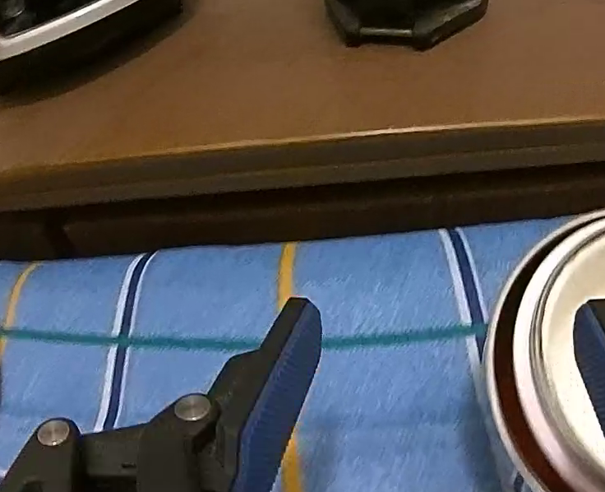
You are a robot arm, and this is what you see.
Can you tell how far the wooden desk seen at column 522, row 71 is from the camera? -> 9.7 in
Which sits further from the lens, pixel column 433, row 424 or the blue checked cloth seen at column 390, row 310? -> the blue checked cloth seen at column 390, row 310
What is the depth value of pixel column 284, row 187? -> 9.8 in
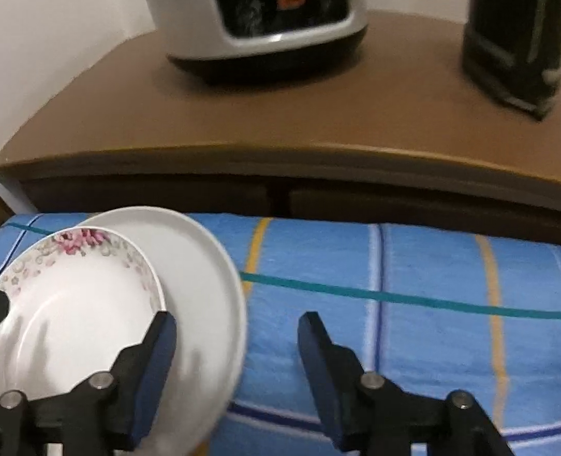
Can you tell how far the plain white plate seen at column 202, row 280 is from the camera? -> 7.6 in
Which sits further from the lens, pixel column 203, row 61 or the floral-rimmed plate seen at column 73, row 326? -> pixel column 203, row 61
What is the depth value of the blue checked cloth seen at column 425, row 300? -> 6.7 in
